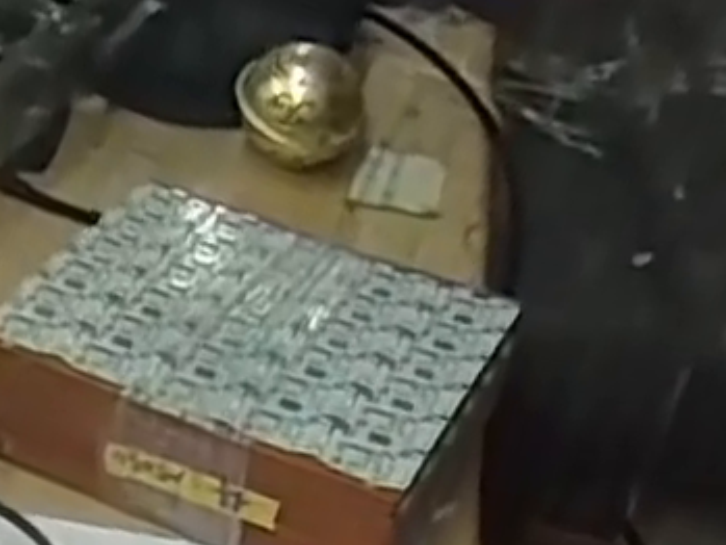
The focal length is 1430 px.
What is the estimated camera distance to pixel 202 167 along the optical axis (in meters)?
0.666

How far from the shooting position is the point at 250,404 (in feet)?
1.439

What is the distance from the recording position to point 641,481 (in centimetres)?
95.0

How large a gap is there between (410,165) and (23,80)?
0.189m

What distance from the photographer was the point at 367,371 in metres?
0.457

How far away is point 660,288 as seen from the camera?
39.01 inches

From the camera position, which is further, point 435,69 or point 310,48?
point 435,69

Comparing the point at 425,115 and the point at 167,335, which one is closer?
the point at 167,335

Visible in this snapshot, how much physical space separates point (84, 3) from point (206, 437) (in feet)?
1.040

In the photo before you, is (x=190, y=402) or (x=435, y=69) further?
(x=435, y=69)

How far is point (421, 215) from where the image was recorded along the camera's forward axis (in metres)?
0.652

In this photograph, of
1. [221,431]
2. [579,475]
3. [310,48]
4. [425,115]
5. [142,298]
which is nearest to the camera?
[221,431]

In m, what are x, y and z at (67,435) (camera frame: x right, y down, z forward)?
(-0.097, 0.053, 0.459)

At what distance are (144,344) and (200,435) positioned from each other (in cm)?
4.1

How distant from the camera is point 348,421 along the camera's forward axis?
0.438m

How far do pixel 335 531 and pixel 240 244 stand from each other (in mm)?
126

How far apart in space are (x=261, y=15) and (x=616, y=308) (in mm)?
342

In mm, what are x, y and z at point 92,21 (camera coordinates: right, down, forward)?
(-121, -112, 641)

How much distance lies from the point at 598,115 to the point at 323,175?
0.524 meters

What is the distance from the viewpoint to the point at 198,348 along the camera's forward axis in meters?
0.457

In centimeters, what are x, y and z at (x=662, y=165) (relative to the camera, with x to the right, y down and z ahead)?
(22.9, -8.1, 113.4)

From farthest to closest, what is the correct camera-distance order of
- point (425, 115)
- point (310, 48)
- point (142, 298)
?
point (425, 115) → point (310, 48) → point (142, 298)

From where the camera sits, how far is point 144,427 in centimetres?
44.2
